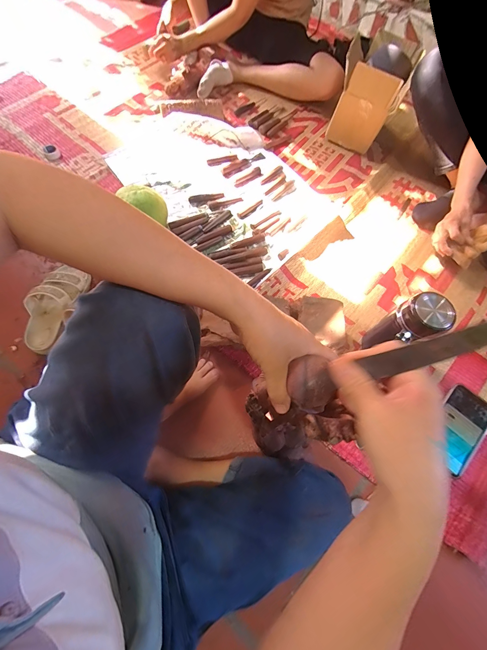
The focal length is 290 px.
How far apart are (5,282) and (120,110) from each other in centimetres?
73.3

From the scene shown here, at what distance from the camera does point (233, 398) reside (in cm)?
65.5

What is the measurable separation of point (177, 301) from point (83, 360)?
0.357ft

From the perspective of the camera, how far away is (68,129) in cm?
95.7

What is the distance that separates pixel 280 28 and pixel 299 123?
357 mm

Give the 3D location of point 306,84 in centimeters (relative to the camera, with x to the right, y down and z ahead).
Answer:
(22.1, -85.1, 102.3)

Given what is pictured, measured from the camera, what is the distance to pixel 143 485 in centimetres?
39.4

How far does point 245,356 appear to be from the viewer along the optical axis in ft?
2.265

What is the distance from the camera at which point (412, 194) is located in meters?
0.937

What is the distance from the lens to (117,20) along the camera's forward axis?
3.980ft

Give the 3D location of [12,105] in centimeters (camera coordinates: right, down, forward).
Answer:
(-79.1, -74.9, 98.9)

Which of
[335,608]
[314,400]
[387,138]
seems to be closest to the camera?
[335,608]

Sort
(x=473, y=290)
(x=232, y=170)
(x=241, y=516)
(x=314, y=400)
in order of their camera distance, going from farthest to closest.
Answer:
(x=232, y=170), (x=473, y=290), (x=241, y=516), (x=314, y=400)

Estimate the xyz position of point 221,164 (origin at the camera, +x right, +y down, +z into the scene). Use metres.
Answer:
(-0.070, -0.513, 0.922)

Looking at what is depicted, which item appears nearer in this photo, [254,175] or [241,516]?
[241,516]

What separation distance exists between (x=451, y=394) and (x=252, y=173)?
0.797 m

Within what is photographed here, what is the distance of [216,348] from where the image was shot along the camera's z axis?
68.6 cm

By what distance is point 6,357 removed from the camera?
0.653 meters

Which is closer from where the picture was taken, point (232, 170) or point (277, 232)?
point (277, 232)

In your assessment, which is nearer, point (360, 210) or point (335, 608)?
point (335, 608)

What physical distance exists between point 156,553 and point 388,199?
3.457ft

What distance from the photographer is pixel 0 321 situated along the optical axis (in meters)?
0.701

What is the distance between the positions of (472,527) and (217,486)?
507 millimetres
